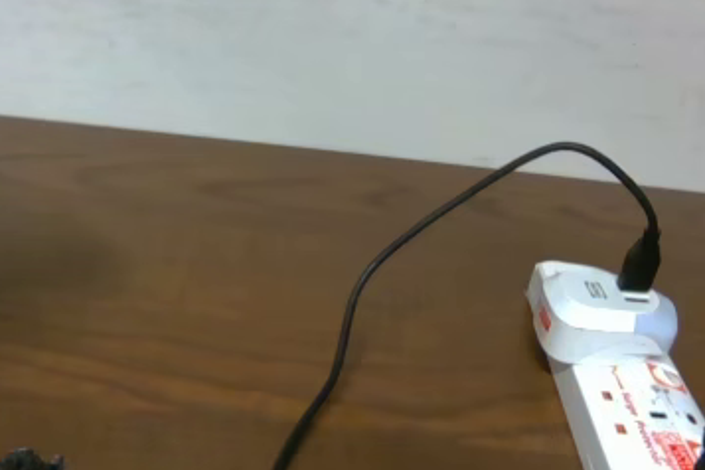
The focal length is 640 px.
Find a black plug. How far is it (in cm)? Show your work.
Position in the image: (640, 265)
Edges: (631, 292), (653, 228)
Size in pixels = √((653 - 631)² + (292 - 228)²) = 68 px
Real size ≈ 3.9 cm
Distance from the camera = focal length · real size / size in pixels = 640 · 3.9 / 68 = 36.7 cm
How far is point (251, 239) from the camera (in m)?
0.458
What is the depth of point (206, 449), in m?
0.298
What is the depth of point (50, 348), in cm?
34.5
